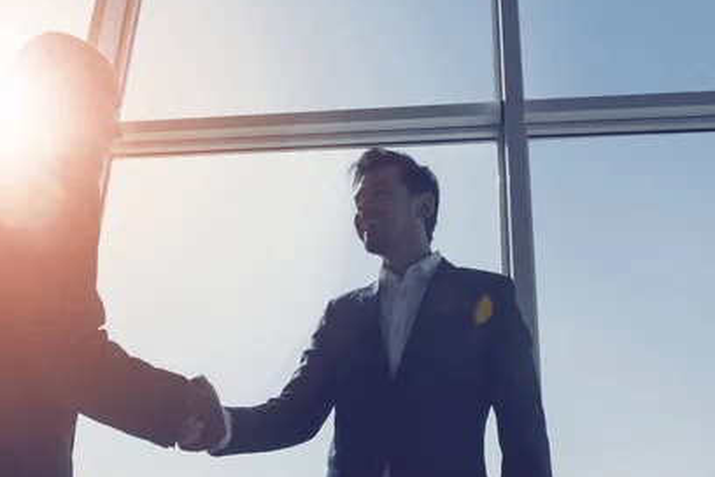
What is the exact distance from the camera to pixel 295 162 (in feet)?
7.00

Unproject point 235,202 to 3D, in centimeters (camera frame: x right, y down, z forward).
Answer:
(-31, -9, 207)

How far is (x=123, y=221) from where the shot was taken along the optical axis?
6.74ft

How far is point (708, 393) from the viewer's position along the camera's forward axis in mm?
1748

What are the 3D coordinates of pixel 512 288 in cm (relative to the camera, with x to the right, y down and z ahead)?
(30, 10, 159)

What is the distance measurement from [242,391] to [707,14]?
151 centimetres

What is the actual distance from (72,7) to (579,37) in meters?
1.45

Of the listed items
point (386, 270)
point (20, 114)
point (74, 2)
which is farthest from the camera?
point (74, 2)

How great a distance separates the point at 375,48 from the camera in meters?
2.18

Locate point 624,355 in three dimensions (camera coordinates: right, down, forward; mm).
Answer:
(581, 254, 1791)

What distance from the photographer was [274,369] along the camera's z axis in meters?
1.77

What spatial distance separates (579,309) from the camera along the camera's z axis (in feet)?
5.92

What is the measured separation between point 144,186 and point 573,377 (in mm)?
1178

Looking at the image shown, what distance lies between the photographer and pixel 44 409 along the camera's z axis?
1.13m

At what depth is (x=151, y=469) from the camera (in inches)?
70.9

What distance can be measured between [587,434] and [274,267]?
2.60 feet

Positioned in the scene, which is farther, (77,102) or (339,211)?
(339,211)

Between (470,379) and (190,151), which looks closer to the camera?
(470,379)

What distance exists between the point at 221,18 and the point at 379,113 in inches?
23.6

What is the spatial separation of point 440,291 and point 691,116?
2.91ft

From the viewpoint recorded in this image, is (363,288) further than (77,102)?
Yes

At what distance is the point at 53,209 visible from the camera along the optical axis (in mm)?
1218

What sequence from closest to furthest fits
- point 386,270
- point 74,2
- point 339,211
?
point 386,270
point 339,211
point 74,2
